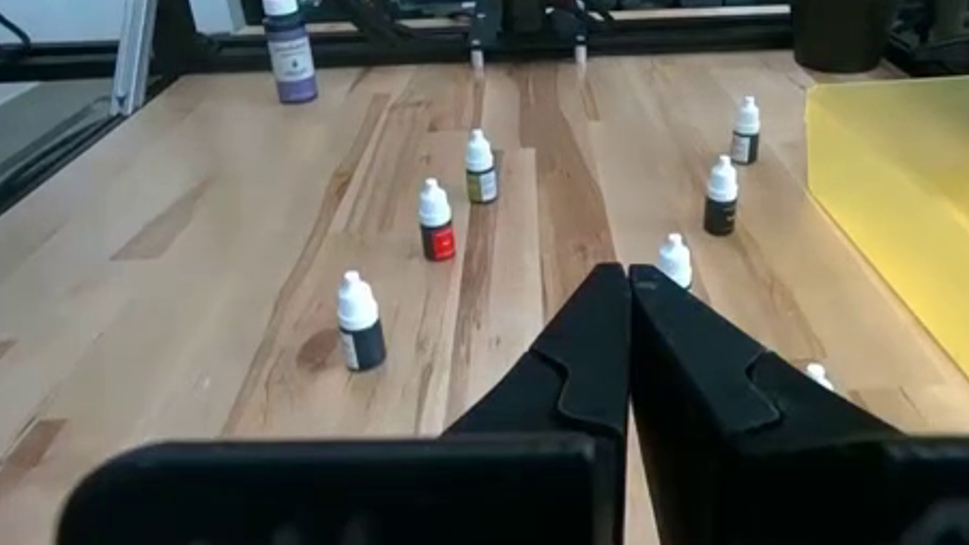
So is the small dark food coloring bottle at <437, 219> left of the fingers, or right of them?
left
Tell me whether the jaws would still fall short of the small dark food coloring bottle at <437, 219> once pushed 6 inches along their axis.
yes
